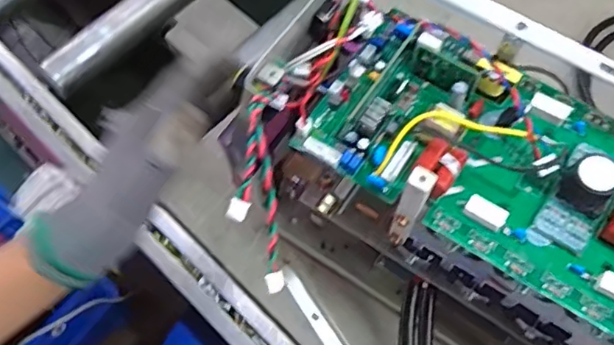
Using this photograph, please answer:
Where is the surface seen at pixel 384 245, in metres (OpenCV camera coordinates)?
(0.057, 0.054, 0.400)

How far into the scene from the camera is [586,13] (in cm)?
61.2

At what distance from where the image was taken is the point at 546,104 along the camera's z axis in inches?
13.15

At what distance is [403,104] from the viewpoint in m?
0.346

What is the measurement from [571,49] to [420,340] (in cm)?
23.1

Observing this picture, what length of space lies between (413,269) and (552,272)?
10.7cm

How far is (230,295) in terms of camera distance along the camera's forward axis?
50.3 cm

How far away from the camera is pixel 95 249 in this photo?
0.326 meters

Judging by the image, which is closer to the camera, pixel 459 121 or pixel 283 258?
pixel 459 121

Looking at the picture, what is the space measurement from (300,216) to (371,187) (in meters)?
0.194

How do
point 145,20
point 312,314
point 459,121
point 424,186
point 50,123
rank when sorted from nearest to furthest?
point 424,186
point 459,121
point 312,314
point 50,123
point 145,20

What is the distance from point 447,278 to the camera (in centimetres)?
37.6

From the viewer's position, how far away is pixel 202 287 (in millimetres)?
506

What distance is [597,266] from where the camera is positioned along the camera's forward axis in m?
0.297

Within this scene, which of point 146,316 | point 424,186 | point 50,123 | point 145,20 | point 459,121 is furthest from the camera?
point 146,316

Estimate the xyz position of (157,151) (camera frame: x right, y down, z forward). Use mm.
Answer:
(-80, -10, 295)

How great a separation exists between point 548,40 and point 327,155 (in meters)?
0.141

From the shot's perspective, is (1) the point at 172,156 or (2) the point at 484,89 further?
(2) the point at 484,89

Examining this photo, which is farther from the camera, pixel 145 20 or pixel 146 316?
pixel 146 316

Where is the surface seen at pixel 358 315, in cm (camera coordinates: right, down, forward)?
(4.7, 13.2, 49.5)

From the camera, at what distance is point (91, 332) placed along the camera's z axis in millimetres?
725

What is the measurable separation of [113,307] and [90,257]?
438 millimetres

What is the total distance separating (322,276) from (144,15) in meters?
0.391
